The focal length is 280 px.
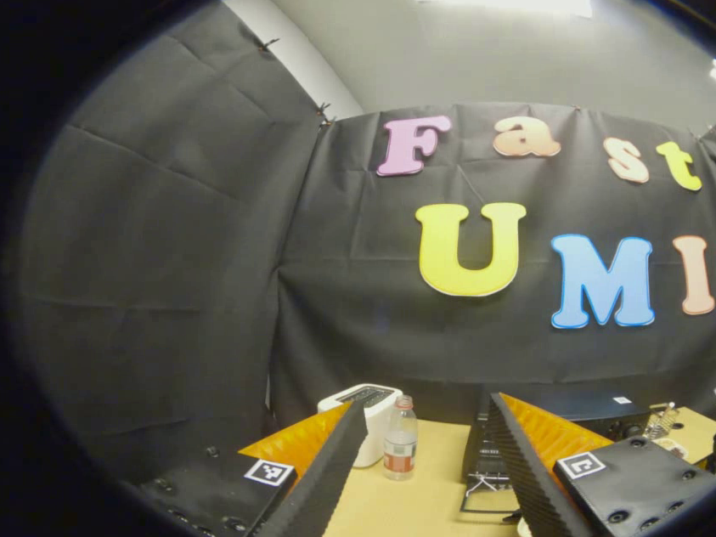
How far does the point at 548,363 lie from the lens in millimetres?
578

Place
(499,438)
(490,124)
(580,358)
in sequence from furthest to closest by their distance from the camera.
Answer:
(490,124)
(580,358)
(499,438)

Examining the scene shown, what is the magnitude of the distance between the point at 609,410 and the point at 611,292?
463 mm

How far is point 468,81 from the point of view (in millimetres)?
1684

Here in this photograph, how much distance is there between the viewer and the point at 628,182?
1.845 ft

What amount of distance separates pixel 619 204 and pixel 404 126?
3.188 feet

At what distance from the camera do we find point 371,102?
2.314m

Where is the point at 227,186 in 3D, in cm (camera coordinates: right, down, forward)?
(-45.3, -30.7, 80.3)

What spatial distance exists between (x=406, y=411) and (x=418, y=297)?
0.437 meters

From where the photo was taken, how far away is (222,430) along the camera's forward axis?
625 mm

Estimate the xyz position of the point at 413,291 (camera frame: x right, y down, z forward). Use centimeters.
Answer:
(16.8, 7.8, 81.6)

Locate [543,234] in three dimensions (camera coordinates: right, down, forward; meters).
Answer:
(0.557, -0.129, 0.684)

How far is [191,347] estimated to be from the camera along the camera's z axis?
633mm

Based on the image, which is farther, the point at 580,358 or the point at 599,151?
the point at 599,151

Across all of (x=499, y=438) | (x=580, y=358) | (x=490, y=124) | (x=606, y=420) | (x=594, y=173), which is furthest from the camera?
(x=490, y=124)

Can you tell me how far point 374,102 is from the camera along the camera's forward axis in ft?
7.558

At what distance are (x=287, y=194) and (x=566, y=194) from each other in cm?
103.4

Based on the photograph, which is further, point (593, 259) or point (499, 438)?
point (593, 259)

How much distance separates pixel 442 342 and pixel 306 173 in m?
0.977

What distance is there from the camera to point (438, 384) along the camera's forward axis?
0.709 m

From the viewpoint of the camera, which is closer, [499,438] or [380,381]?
[499,438]

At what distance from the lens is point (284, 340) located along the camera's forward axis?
0.931 m

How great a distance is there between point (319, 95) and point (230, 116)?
4.590 feet
